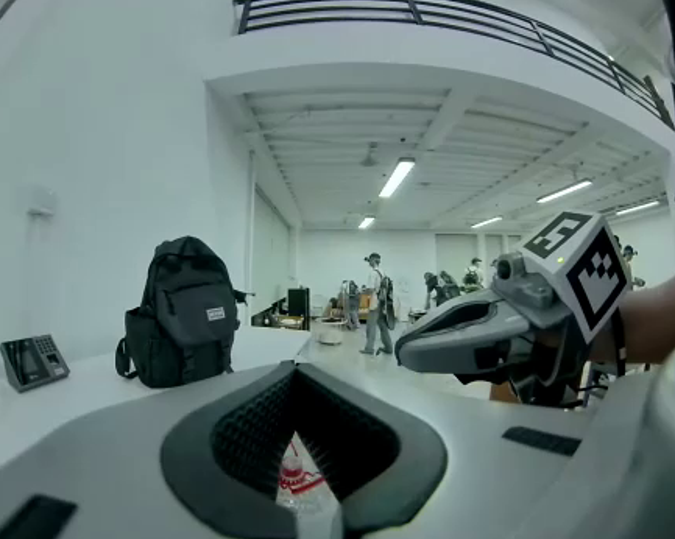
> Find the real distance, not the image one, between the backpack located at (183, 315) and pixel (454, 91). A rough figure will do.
250 centimetres
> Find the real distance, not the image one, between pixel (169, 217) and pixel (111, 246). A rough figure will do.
41 centimetres
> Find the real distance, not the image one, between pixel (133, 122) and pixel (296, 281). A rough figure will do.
433 centimetres
